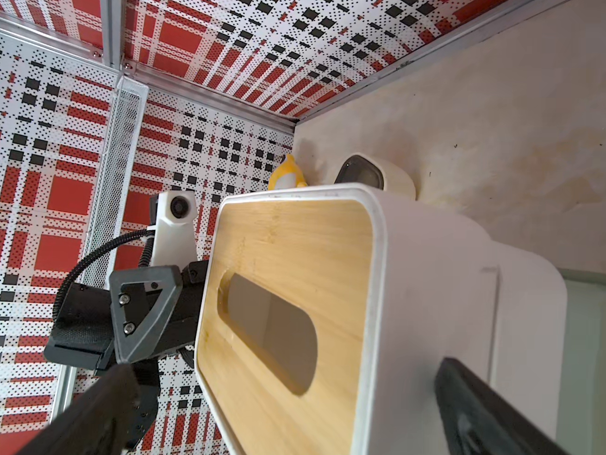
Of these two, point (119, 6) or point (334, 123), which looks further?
point (334, 123)

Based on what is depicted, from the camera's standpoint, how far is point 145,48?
590 millimetres

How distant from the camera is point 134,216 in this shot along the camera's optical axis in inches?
26.79

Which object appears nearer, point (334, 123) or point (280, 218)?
point (280, 218)

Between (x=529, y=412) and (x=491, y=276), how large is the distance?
6.0cm

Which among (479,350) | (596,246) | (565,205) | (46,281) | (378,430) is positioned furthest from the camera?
(46,281)

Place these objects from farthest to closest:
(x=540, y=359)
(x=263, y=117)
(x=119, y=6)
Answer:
(x=263, y=117) → (x=119, y=6) → (x=540, y=359)

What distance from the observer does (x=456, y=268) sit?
0.366ft

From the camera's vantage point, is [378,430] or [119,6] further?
[119,6]

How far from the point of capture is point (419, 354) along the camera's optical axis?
3.98 inches

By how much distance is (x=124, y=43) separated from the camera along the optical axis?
1.879 feet

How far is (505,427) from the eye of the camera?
77 millimetres

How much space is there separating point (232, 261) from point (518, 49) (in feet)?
1.370

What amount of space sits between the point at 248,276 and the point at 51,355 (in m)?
0.265

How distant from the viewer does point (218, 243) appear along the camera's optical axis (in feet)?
0.744

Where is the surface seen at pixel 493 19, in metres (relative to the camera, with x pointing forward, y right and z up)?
(0.425, 0.254, 0.262)

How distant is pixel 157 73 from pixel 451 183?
0.638 meters

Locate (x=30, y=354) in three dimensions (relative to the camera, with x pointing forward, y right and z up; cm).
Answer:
(58.8, -54.2, -23.4)

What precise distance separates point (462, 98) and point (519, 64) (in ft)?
0.225

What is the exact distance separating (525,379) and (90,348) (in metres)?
0.353

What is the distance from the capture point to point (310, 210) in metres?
0.133

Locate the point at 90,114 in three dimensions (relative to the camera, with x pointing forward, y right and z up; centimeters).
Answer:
(62.4, -46.1, 22.8)

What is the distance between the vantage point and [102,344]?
1.012ft
